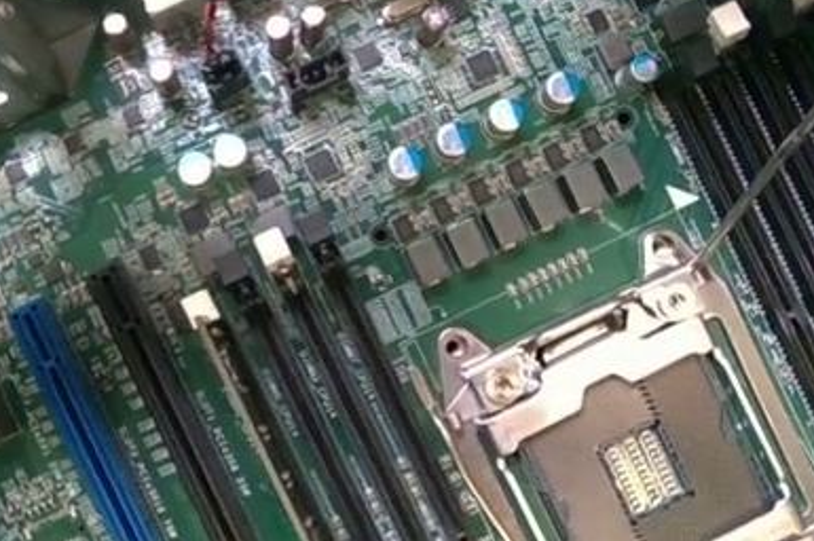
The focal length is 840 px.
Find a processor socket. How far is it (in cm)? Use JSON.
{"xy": [637, 468], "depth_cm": 20.3}
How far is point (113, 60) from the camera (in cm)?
20.4
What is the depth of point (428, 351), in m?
0.20
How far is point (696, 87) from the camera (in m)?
0.20
